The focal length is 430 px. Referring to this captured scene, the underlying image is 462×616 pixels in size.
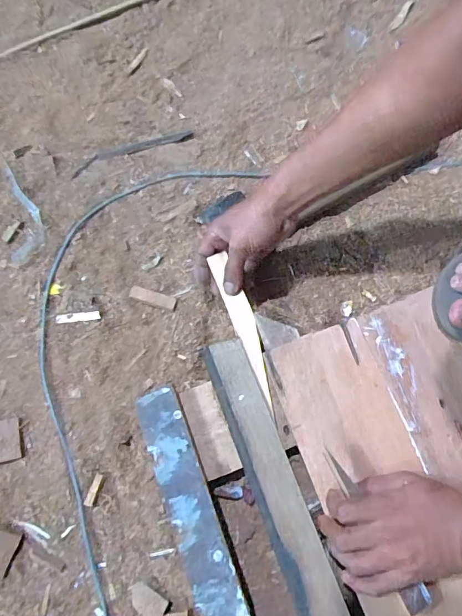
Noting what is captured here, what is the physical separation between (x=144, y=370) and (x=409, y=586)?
0.37m

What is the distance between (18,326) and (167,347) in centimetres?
20.7

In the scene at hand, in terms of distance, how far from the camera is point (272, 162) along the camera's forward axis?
0.66 metres

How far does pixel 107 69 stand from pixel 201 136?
207mm

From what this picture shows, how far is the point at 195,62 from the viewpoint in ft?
2.32

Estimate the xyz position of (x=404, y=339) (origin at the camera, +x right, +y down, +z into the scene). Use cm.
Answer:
(20.1, 3.6, 49.7)

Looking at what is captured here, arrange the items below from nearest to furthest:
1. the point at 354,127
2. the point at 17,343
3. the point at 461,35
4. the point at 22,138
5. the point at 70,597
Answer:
the point at 461,35
the point at 354,127
the point at 70,597
the point at 17,343
the point at 22,138

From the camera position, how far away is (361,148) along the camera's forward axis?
1.391 ft

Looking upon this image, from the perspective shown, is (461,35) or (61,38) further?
(61,38)

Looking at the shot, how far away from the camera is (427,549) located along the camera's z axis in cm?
38.6

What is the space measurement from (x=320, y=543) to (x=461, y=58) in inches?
18.53

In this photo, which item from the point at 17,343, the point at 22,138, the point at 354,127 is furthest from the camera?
the point at 22,138

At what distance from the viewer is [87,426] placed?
20.92 inches

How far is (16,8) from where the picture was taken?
0.73 m

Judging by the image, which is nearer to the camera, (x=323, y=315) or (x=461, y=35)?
(x=461, y=35)

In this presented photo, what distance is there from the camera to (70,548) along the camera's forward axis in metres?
0.50

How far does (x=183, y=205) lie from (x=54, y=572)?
48.9 centimetres

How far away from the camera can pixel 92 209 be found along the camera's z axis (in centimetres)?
62.3

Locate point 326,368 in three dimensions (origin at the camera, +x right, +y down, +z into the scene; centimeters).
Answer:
(11.0, 7.0, 49.7)

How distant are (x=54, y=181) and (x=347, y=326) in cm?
47.1

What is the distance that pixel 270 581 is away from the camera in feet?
1.59

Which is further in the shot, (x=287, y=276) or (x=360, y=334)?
(x=287, y=276)

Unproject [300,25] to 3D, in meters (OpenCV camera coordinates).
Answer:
(0.118, -0.481, 0.729)
